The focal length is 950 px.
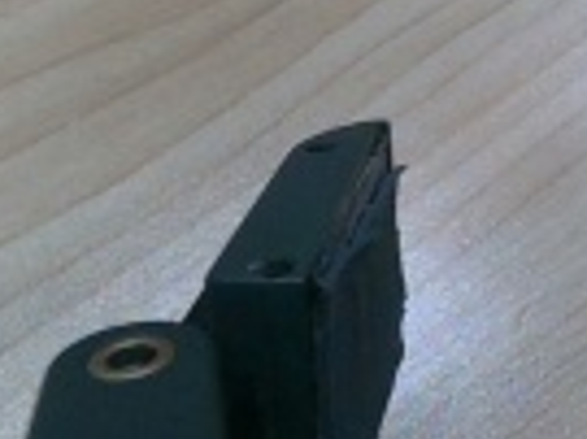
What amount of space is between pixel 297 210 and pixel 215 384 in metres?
0.021

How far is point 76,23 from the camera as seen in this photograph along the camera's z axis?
179 mm

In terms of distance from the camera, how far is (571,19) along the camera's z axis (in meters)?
0.176

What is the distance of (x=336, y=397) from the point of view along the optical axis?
83 mm

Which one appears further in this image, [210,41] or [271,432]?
[210,41]

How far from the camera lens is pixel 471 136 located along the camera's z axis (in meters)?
0.166

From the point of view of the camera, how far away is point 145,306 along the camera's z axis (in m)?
0.155

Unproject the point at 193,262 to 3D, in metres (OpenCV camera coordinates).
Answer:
(-0.015, 0.007, 0.158)

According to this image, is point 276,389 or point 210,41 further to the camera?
point 210,41

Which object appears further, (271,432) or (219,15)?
(219,15)

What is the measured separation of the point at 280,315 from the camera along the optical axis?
0.080 meters

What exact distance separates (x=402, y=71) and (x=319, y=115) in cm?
1.7

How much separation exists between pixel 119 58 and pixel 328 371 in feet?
0.353

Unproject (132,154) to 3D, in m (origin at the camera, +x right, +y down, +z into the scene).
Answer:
(-0.025, -0.011, 0.167)

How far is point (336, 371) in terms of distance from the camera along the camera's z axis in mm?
83

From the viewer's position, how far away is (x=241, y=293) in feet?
0.264

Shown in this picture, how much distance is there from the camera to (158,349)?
8.1 centimetres

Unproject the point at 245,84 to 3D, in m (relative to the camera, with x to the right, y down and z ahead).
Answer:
(-0.007, -0.024, 0.172)

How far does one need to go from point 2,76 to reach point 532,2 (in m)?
0.094

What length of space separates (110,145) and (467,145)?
0.193 feet
